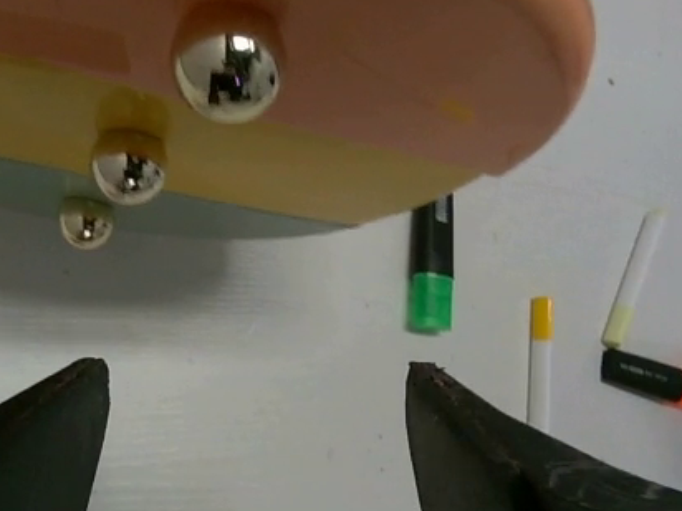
Say the depth of the surface at [566, 359]. Report lengths in cm. Digits only.
46.7
How much farther into the scene does the surface at [399, 315] lie than the surface at [244, 382] in cm? Digits only.
6.0
Which has the larger depth value, the surface at [383, 222] or the surface at [17, 475]?
surface at [383, 222]
How far from the camera would you say the surface at [229, 5] is in cm? Digits only.
12.6
Report the depth value at the surface at [482, 338]. Report lengths in cm. Digits only.
43.0
Estimate how far the surface at [229, 5] lies from the surface at [482, 338] in the physical scene. Report lengths in cm. Digits only.
34.0
Determine the distance from the surface at [244, 382] to the surface at [17, 475]. Report lengths in cm. Digits only.
24.9
